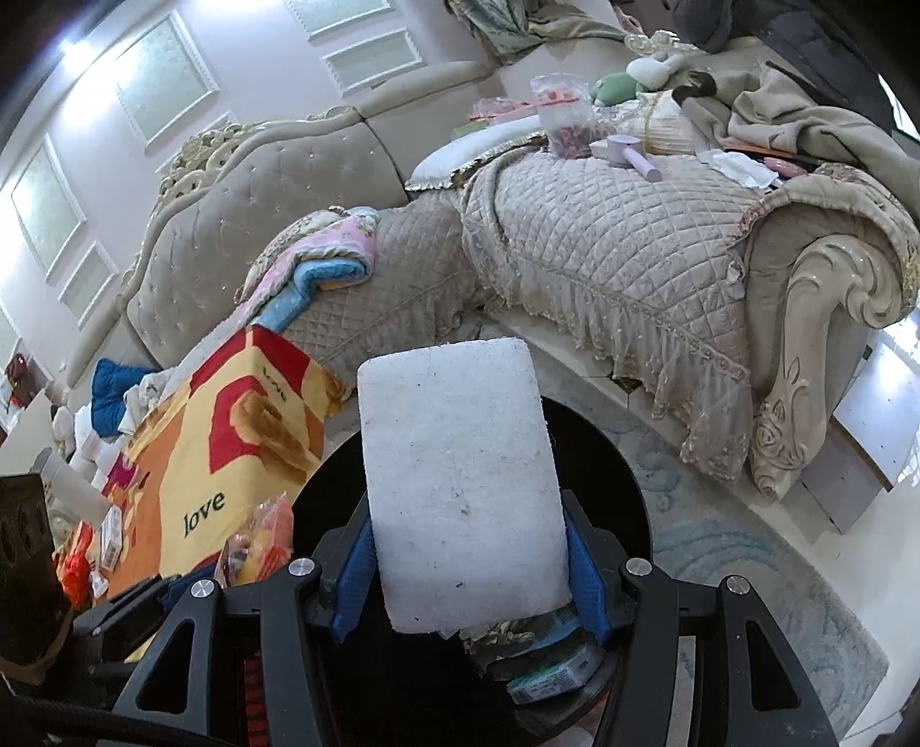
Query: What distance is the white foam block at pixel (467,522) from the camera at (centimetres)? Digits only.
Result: 9.5
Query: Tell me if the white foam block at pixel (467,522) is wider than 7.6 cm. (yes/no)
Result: no
